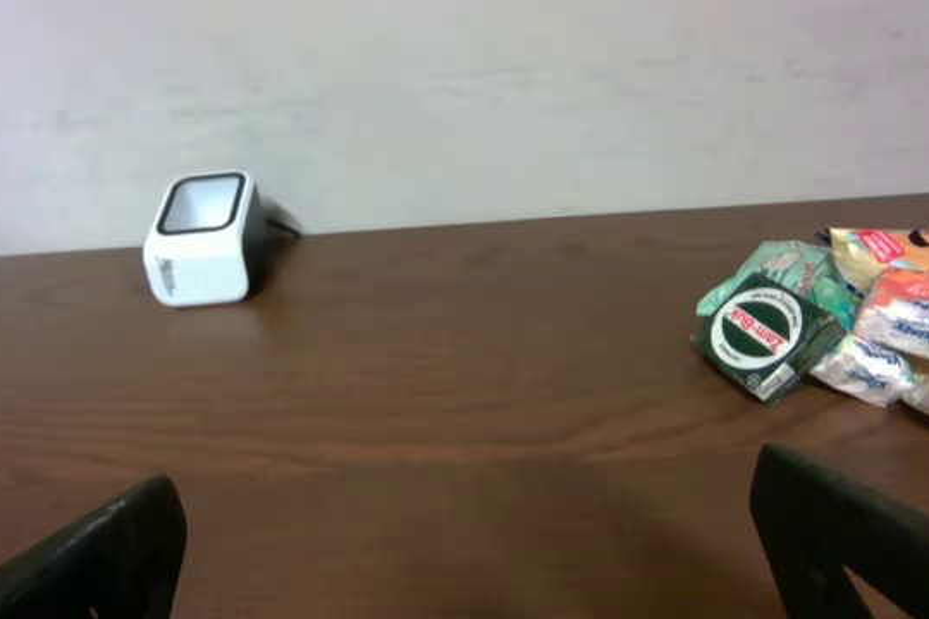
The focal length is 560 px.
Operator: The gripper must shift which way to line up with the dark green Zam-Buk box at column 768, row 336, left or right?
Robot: Right
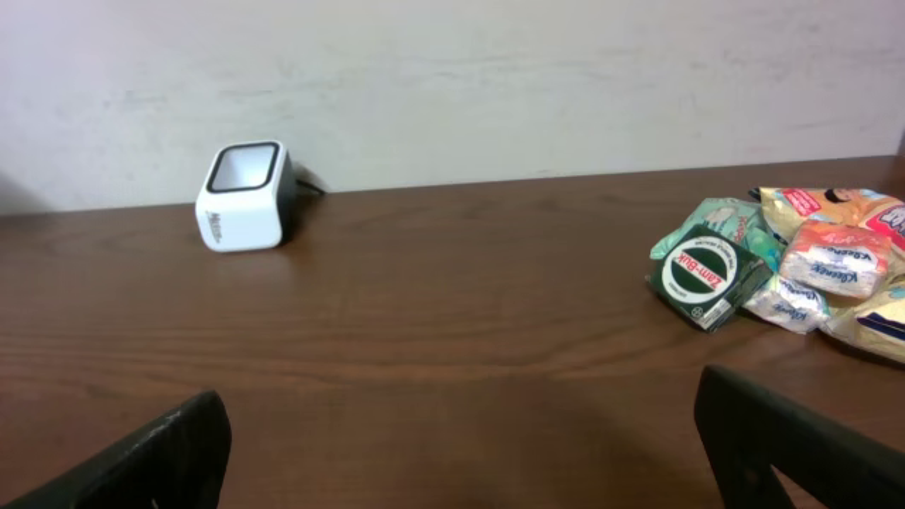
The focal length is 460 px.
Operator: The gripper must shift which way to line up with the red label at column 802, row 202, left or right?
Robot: Right
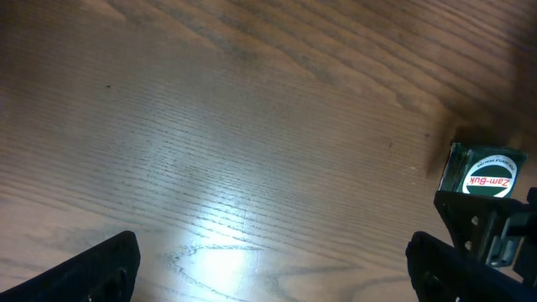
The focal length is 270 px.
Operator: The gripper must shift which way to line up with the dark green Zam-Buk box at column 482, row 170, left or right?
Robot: Right
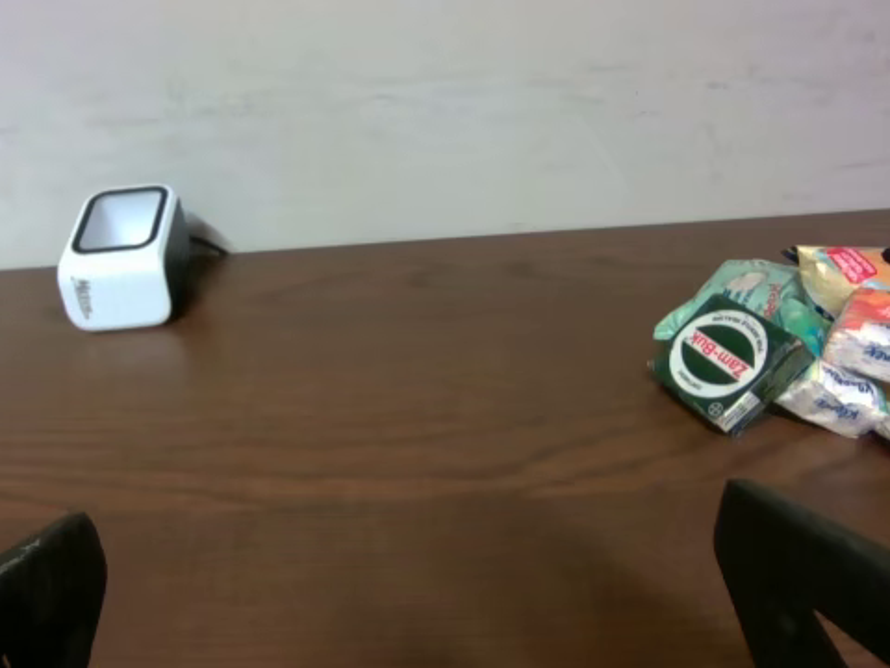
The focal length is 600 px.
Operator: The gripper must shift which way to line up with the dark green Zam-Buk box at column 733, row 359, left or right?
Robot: Right
